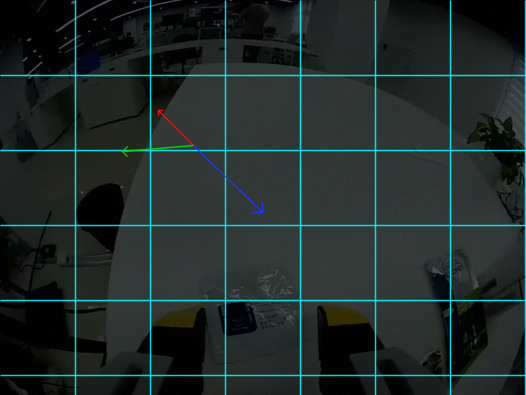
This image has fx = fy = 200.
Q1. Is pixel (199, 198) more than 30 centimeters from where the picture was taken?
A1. no

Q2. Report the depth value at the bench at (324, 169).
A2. Along the camera's viewing axis, the bench at (324, 169) is 22.5 centimeters out.

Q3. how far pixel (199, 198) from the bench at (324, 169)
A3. Pixel (199, 198) and the bench at (324, 169) are 14.4 centimeters apart.

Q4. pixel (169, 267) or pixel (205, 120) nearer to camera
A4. Checking pixel (169, 267) against pixel (205, 120), the one with less depth is pixel (169, 267).

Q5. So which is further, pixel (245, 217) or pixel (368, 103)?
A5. Of pixel (245, 217) and pixel (368, 103), the camera is farther from pixel (368, 103).

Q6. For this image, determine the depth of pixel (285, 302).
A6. The distance from the camera to pixel (285, 302) is 12.3 centimeters.

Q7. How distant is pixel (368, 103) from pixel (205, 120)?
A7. The Euclidean distance from pixel (205, 120) to pixel (368, 103) measures 47.6 centimeters.

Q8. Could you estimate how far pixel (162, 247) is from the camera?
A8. The camera is separated from pixel (162, 247) by 13.8 centimeters.

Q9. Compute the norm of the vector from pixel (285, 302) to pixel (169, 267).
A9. The distance from pixel (285, 302) to pixel (169, 267) is 8.9 centimeters.

